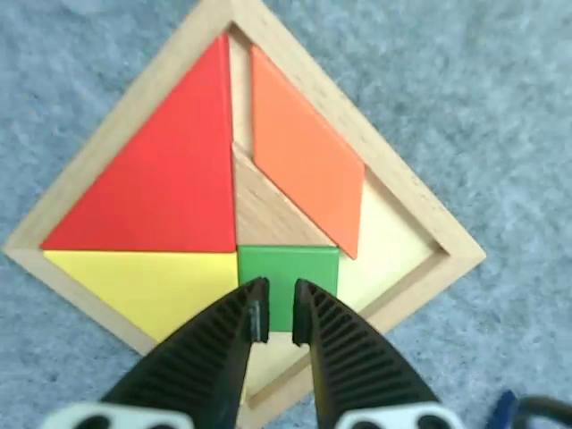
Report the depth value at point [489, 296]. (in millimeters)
154 millimeters
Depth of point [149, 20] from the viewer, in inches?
4.9 inches
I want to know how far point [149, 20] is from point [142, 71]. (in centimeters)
1.6 centimeters
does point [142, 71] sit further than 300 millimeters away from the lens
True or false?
False
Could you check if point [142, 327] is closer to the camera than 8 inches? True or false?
True
